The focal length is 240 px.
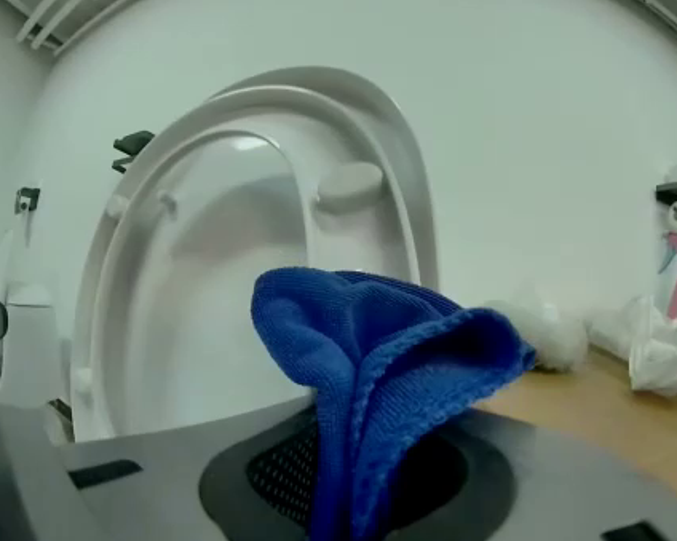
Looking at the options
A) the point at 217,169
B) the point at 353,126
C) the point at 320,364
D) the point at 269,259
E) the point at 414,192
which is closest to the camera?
the point at 320,364

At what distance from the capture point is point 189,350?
233 mm

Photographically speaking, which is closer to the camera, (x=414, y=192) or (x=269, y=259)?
(x=414, y=192)

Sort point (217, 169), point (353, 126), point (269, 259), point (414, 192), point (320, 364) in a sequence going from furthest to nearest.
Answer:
1. point (217, 169)
2. point (269, 259)
3. point (414, 192)
4. point (353, 126)
5. point (320, 364)

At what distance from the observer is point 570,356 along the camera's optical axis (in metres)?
0.197

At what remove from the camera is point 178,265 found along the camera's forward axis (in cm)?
26.0

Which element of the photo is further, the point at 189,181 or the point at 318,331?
the point at 189,181

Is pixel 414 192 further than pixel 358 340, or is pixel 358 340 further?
pixel 414 192

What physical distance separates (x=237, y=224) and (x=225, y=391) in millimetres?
171

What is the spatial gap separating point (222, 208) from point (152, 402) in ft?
0.819

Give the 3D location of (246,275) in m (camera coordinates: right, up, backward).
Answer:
(-0.091, -0.005, -0.232)

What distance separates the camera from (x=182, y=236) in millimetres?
267

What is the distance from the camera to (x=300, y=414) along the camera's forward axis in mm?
85

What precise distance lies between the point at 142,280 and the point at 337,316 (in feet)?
1.020

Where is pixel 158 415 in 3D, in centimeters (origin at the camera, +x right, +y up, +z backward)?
(-21.8, -17.1, -22.8)

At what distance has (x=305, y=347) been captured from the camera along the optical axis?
0.088 metres

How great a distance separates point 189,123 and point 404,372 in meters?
0.308

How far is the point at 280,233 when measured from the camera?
232 millimetres

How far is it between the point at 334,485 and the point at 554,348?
11.15 inches

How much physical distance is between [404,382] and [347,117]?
7.20 inches

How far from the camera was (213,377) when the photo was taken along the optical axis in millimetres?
219

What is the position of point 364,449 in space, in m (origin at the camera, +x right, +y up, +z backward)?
(0.008, -0.061, -0.070)

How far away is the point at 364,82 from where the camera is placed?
222 mm
